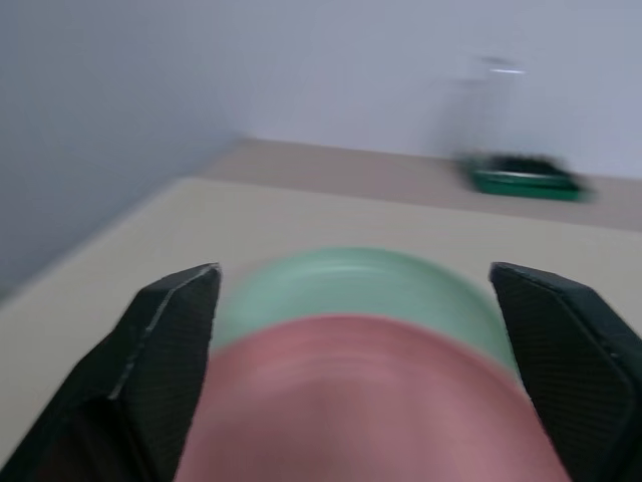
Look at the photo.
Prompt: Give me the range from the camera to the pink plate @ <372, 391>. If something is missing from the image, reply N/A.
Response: About 20.0 centimeters.

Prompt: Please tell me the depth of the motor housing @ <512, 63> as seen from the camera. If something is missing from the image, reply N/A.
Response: N/A

